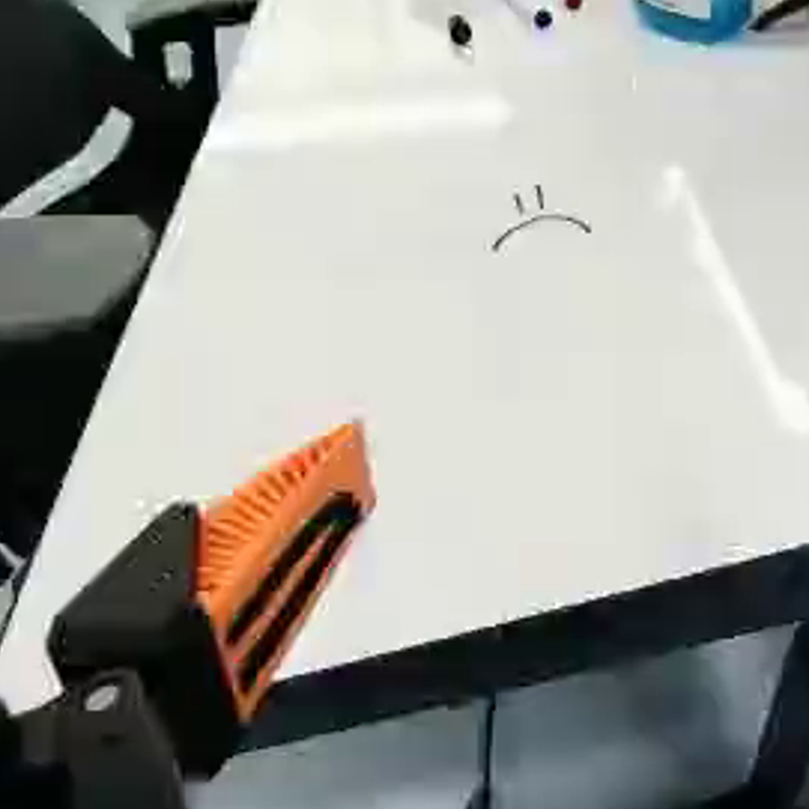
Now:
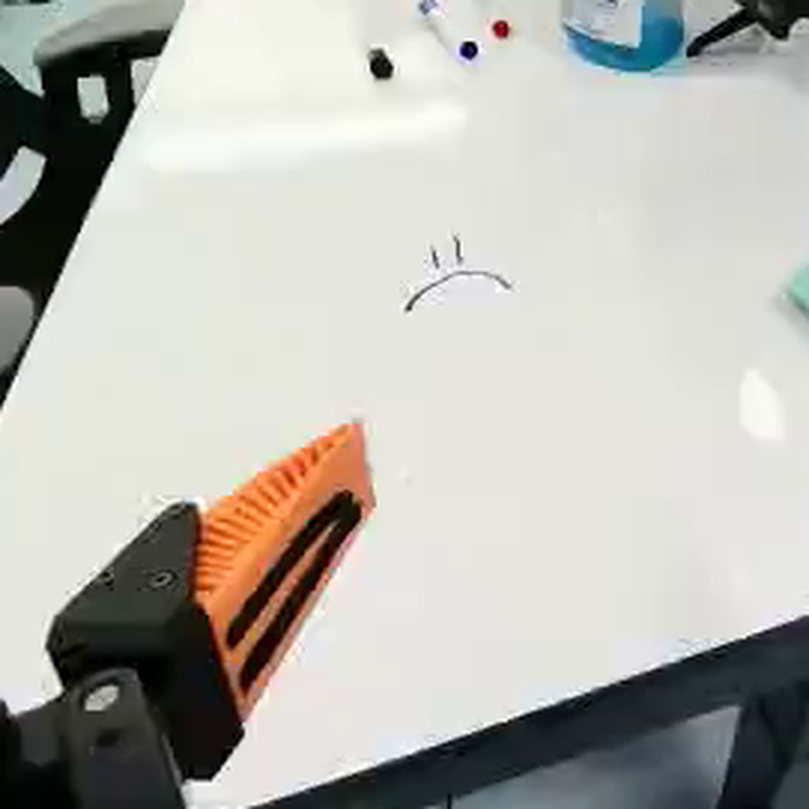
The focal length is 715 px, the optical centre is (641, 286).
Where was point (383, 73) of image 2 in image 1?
[462, 38]
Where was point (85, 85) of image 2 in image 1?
[171, 50]
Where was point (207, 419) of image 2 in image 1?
[317, 333]
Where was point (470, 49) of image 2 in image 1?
[543, 18]
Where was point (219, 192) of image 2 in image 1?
[314, 140]
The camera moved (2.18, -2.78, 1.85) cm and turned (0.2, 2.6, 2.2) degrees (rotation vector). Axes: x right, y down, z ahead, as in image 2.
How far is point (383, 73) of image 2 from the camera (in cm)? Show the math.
Match in image 1: (462, 38)
Lens distortion: small
With the camera's turn undone = (462, 38) rotated by (-0.2, -2.6, -2.2) degrees = (418, 45)
Shift in x = 418 − 383 = 35 px
Pixels from centre = 418 − 641 = -223 px
Depth = (focal length × move right − pixels from centre × move ahead) ÷ shift = (715 × 2.18 − (-223) × 1.85) ÷ 35 = (1558.7 − (-412.55)) ÷ 35 = 1971.25 ÷ 35 = 56.3 cm
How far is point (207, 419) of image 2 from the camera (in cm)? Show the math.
Match in image 1: (317, 333)
Lens distortion: small
With the camera's turn undone = (317, 333) rotated by (-0.2, -2.6, -2.2) degrees = (279, 350)
Shift in x = 279 − 207 = 72 px
Pixels from centre = 279 − 641 = -362 px
Depth = (focal length × move right − pixels from centre × move ahead) ÷ shift = (715 × 2.18 − (-362) × 1.85) ÷ 72 = (1558.7 − (-669.7)) ÷ 72 = 2228.4 ÷ 72 = 31.0 cm
